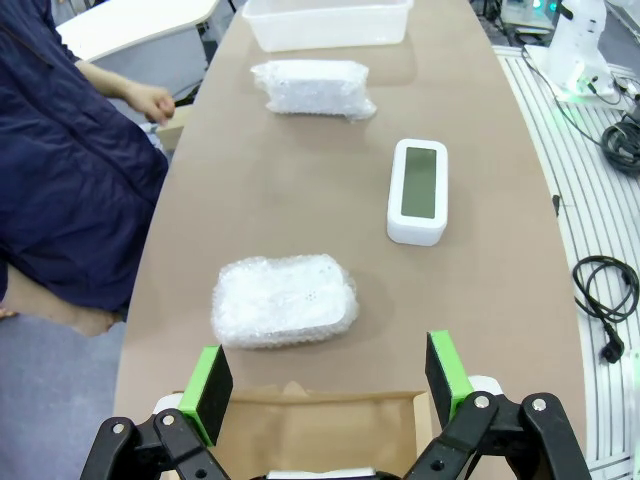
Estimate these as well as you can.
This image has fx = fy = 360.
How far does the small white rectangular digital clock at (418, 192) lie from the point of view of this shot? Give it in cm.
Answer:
about 42.8 centimeters
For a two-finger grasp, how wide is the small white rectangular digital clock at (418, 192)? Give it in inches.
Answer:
about 2.8 inches
